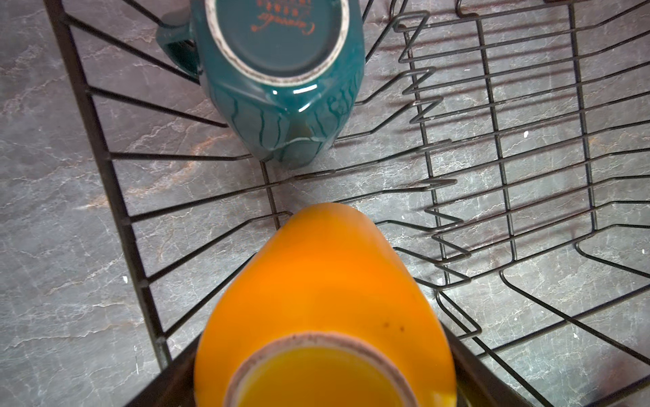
(1) Within 4 cm, is the end effector aimed at the teal mug at pixel (274, 55)?
Solution: No
(2) fingertips—the yellow mug at pixel (323, 331) distance? A rough figure will do.
Solution: 4 cm
(3) Is the tool tip left of the dish rack at pixel (567, 222)?
Solution: Yes
(4) how much further does the gripper need to advance to be level with the dish rack at pixel (567, 222)
A rough figure will do.
Solution: 17 cm
(5) Tell me whether the jaws would still fall short of the teal mug at pixel (274, 55) once pushed 1 cm along their axis.
Solution: Yes
